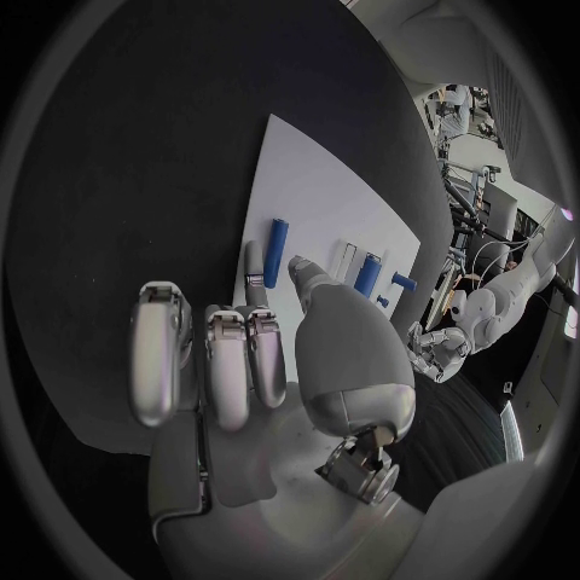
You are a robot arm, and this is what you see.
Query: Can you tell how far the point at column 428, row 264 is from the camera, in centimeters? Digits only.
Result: 39.2
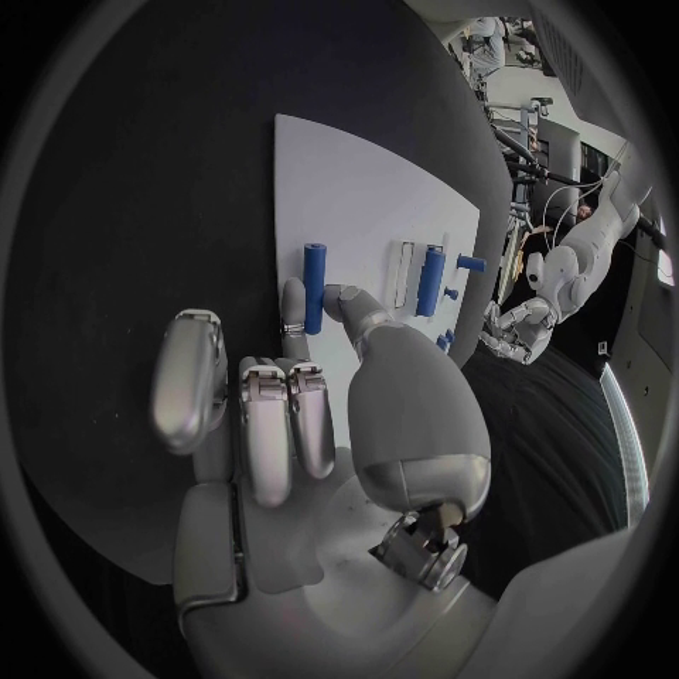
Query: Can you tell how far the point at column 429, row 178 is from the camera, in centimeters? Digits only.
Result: 16.7
